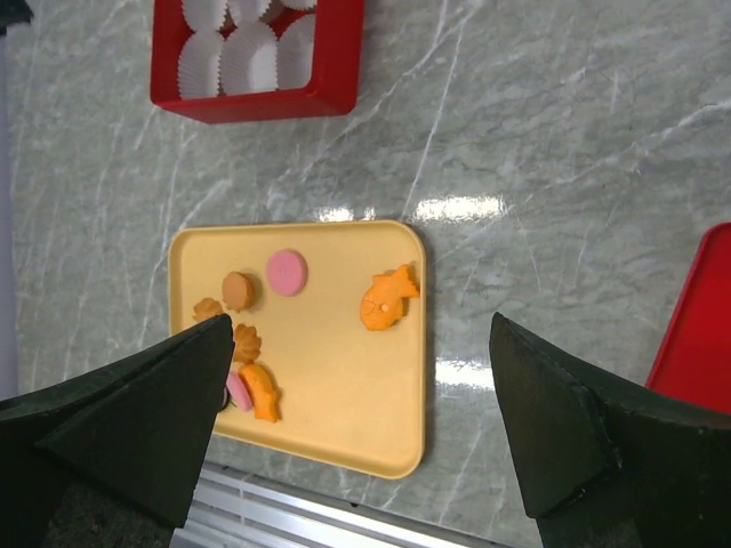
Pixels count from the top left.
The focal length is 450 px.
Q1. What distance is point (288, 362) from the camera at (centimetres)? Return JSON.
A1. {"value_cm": 44.2}

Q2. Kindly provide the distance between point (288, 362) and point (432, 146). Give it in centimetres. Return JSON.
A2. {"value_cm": 24.4}

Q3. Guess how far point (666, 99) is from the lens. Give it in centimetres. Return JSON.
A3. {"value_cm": 29.3}

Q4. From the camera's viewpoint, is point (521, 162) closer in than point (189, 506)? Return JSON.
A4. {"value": false}

